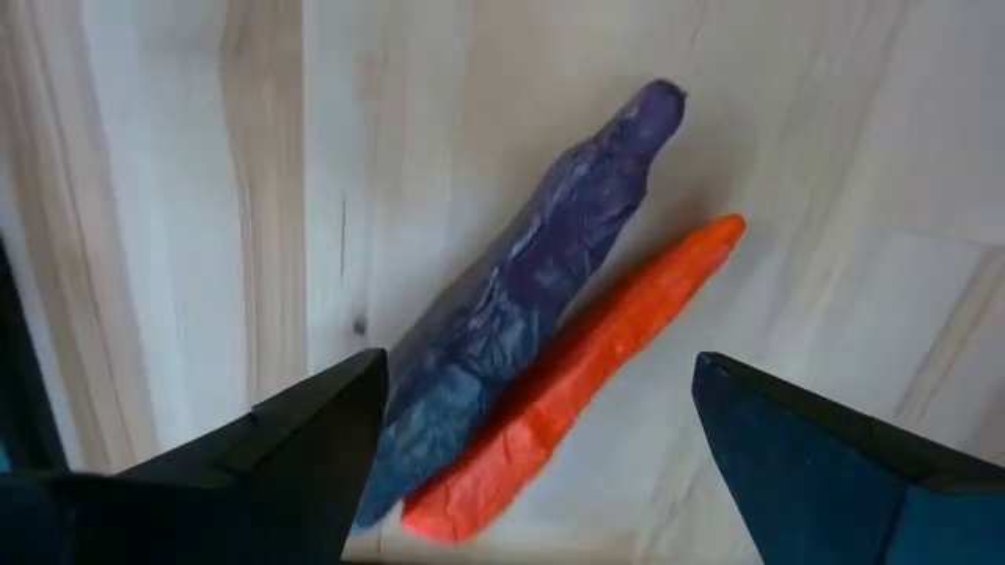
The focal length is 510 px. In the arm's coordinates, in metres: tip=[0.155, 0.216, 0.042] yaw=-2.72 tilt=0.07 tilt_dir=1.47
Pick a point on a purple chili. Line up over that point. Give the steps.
Purple chili: pixel (526, 291)
Spot straight below the gripper: (547, 316)
Error right in the picture ≈ -0.006 m
Error up in the picture ≈ 0.007 m
Picture right, in the arm's axes = (cos(yaw), sin(yaw)) = (cos(-2.72), sin(-2.72)) = (-0.912, -0.409)
Picture up, in the arm's axes = (-sin(yaw), cos(yaw)) = (0.409, -0.912)
Move = error right × picture right + error up × picture up = -0.006 × (-0.912, -0.409) + 0.007 × (0.409, -0.912) = (0.008, -0.004) m
Goal = tip + move = (0.155, 0.216) + (0.008, -0.004) = (0.163, 0.212) m
Distance to move = √(0.008² + (-0.004)²) = 0.009 m
Lined up to begin with (within 0.02 m)? 0.009 < 0.02, so yes
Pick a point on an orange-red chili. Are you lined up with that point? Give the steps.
Orange-red chili: pixel (589, 377)
Spot straight below the gripper: (547, 316)
Error right in the picture ≈ 0.014 m
Error up in the picture ≈ -0.024 m
Picture right, in the arm's axes = (cos(yaw), sin(yaw)) = (cos(-2.72), sin(-2.72)) = (-0.912, -0.409)
Picture up, in the arm's axes = (-sin(yaw), cos(yaw)) = (0.409, -0.912)
Move = error right × picture right + error up × picture up = 0.014 × (-0.912, -0.409) + (-0.024) × (0.409, -0.912) = (-0.023, 0.016) m
Goal = tip + move = (0.155, 0.216) + (-0.023, 0.016) = (0.132, 0.232) m
Distance to move = √((-0.023)² + 0.016²) = 0.028 m
Lined up (within 0.02 m)? 0.028 ≥ 0.02, so no
